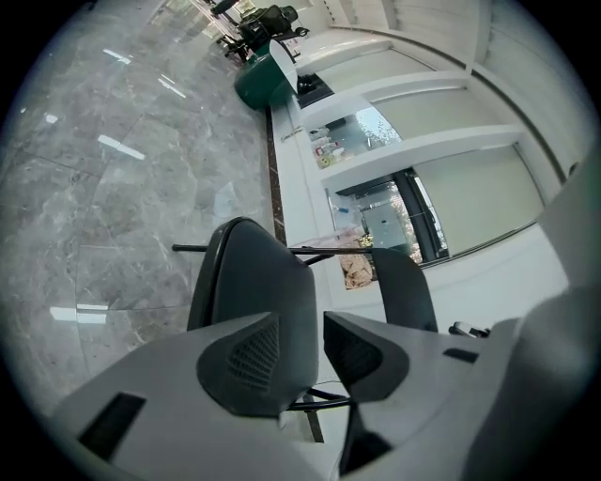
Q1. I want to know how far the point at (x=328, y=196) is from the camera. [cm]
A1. 106.3cm

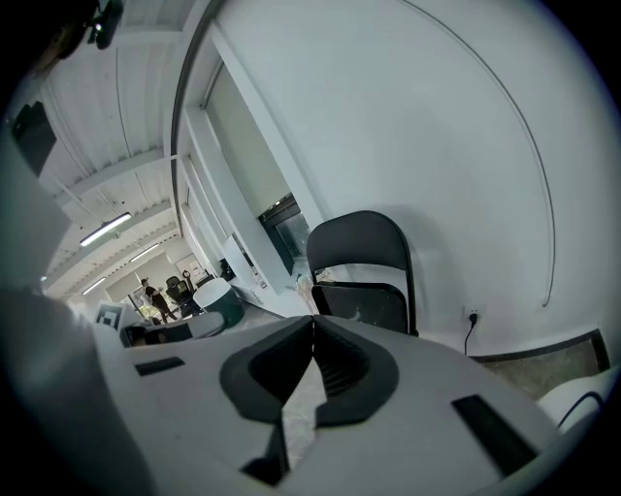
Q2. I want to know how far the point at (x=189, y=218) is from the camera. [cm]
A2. 293.1cm

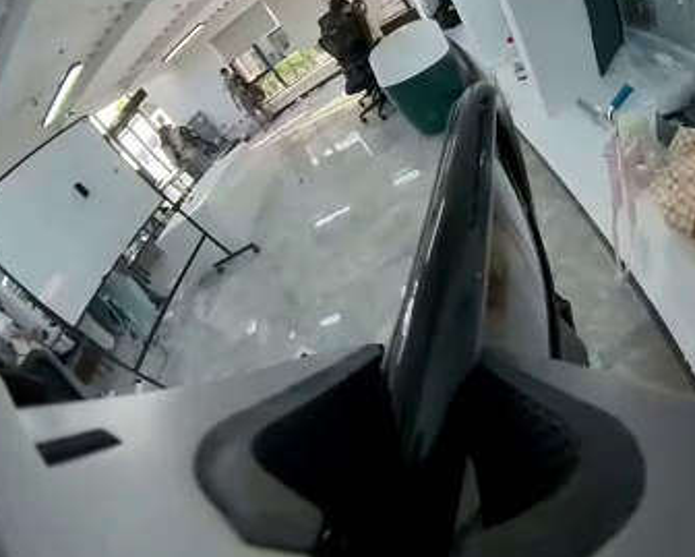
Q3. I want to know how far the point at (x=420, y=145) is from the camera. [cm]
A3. 213.4cm

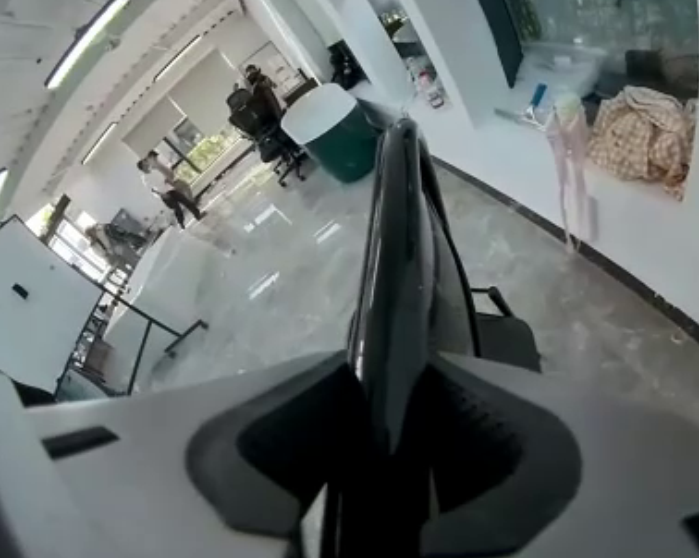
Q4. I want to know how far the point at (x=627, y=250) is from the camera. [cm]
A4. 59.7cm

